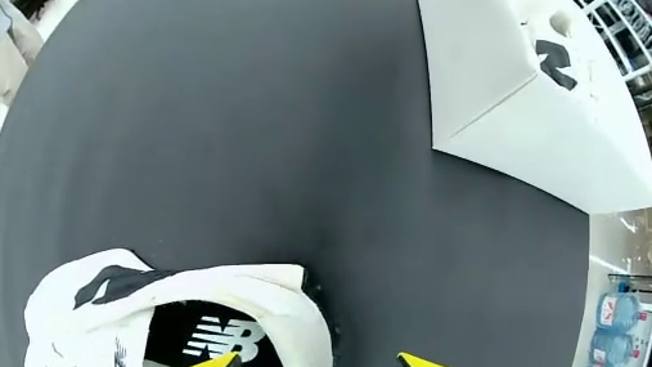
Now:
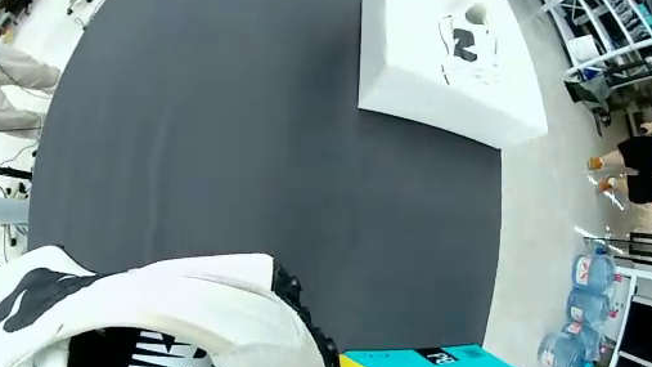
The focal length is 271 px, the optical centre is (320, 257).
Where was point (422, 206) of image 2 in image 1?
[511, 313]
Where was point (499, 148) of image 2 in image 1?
[589, 213]
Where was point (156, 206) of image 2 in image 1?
hidden
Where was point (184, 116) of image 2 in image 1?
[128, 153]
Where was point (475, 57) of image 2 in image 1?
[573, 83]
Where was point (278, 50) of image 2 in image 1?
[291, 40]
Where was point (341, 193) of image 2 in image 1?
[401, 308]
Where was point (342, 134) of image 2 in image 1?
[407, 195]
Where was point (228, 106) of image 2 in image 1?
[198, 134]
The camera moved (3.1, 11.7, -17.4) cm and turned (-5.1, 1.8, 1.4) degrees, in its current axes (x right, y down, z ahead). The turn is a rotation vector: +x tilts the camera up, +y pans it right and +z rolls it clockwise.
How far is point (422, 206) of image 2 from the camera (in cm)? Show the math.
Same point in image 1: (511, 313)
Lens distortion: too large to triangulate
Depth ≈ 41.8 cm
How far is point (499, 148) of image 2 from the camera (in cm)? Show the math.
Same point in image 1: (589, 213)
Lens distortion: too large to triangulate
Depth ≈ 42.5 cm
